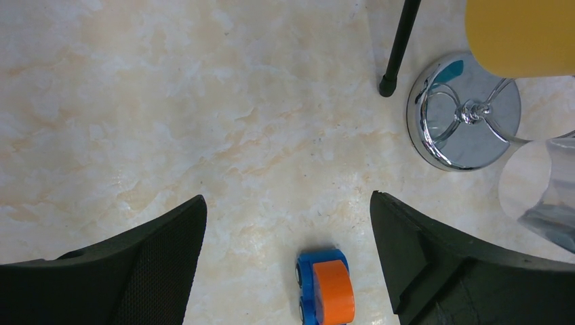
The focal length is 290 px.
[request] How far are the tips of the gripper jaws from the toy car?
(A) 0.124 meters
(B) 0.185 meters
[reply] B
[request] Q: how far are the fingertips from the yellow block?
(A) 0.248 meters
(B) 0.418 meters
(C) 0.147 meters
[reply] C
